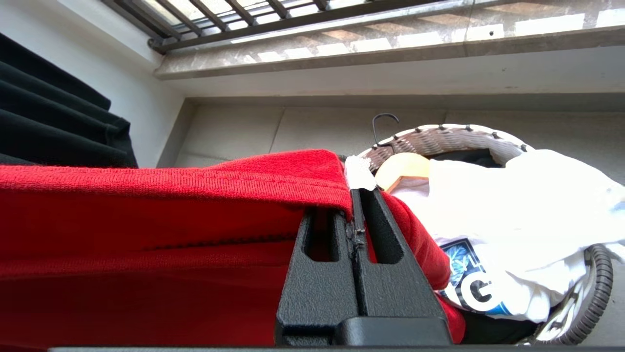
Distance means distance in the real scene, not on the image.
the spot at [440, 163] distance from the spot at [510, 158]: 11 cm
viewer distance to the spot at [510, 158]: 49 cm
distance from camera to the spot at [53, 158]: 51 cm
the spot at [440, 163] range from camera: 51 cm
